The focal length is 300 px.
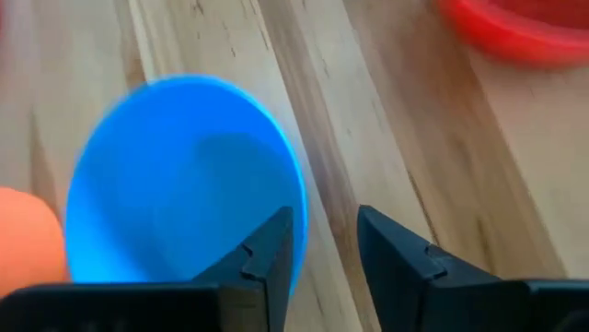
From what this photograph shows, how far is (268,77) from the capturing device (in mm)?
166

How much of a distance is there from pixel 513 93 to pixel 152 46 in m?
0.205

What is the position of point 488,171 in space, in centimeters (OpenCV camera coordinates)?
(8.2, 0.2, 13.0)

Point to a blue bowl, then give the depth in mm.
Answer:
[175, 184], 172 mm

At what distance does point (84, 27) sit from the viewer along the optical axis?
0.702ft

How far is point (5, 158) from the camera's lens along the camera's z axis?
0.225 m

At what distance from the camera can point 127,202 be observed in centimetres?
16.2

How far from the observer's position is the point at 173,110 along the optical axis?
147 millimetres

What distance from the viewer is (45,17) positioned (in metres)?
0.227

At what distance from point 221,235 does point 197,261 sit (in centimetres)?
2.1

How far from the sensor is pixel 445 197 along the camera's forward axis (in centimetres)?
13.4

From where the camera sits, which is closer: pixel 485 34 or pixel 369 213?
pixel 369 213

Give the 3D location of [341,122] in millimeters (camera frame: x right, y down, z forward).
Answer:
(21, -23, 151)

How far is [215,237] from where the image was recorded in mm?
164

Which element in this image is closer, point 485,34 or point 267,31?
point 485,34

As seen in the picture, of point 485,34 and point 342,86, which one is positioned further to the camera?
point 342,86

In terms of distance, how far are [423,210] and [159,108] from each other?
0.440 feet

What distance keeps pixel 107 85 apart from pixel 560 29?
0.252 meters
